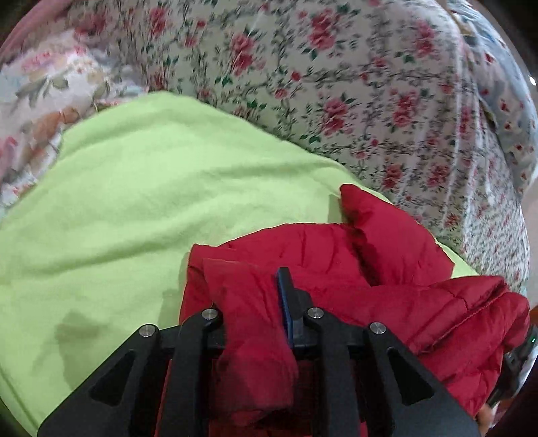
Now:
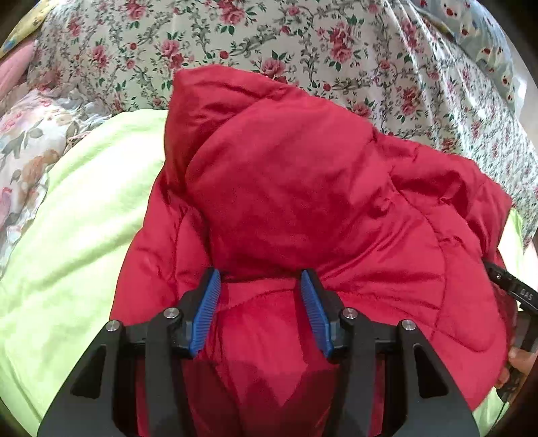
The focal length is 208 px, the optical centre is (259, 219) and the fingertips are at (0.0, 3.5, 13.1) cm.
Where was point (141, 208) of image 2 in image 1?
[173, 219]
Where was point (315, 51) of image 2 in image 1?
[380, 107]
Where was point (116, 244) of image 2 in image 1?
[138, 251]
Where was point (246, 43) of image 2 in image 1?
[323, 74]
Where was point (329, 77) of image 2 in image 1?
[381, 135]
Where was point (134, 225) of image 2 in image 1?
[163, 236]
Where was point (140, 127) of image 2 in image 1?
[182, 117]
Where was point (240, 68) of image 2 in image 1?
[305, 96]
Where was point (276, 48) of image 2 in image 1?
[348, 91]
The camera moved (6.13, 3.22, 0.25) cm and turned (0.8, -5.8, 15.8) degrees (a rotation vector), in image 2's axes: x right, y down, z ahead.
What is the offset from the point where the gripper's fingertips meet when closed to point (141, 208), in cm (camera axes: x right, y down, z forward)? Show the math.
Match in image 1: (173, 219)
Lens distortion: too large to triangulate
Estimated depth ~ 18.4 cm
Right of the camera ~ -11.9 cm
Down from the camera ~ -1.1 cm
From the fingertips = (right, down, depth) - fingertips = (-11.9, -1.1, 18.4) - (0.0, 3.5, 13.1) = (-11.9, -4.6, 5.3) cm
Would closing now pinch that exact spot? no
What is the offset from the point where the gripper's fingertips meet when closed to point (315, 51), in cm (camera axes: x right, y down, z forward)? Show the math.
Match in image 1: (380, 107)
Lens distortion: too large to triangulate
Estimated depth ~ 19.2 cm
Right of the camera ~ 7.1 cm
Down from the camera ~ -21.5 cm
From the fingertips = (right, down, depth) - fingertips = (7.1, -21.5, 19.2) - (0.0, 3.5, 13.1) = (7.1, -25.0, 6.1) cm
Would closing now pinch that exact spot? no
